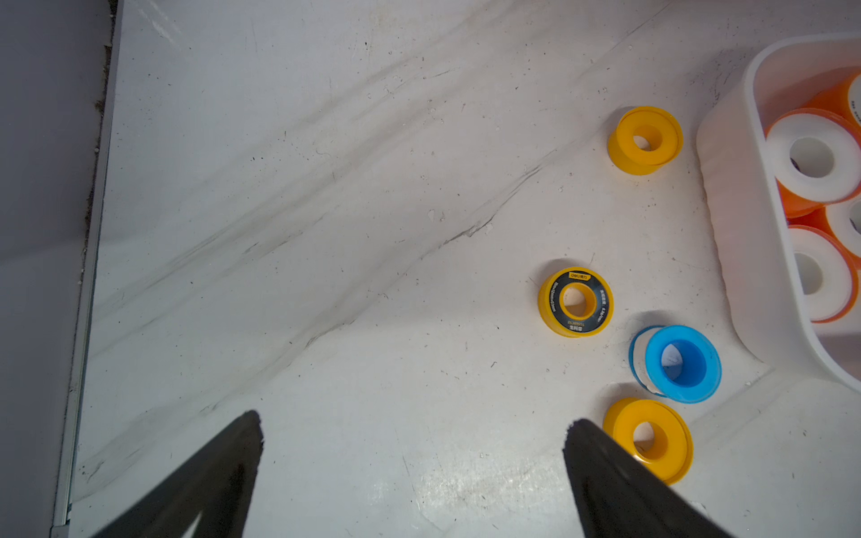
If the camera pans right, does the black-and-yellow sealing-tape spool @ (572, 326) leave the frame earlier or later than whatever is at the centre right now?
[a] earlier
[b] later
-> [b]
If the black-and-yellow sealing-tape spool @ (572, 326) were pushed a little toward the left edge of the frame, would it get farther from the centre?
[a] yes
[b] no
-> [b]
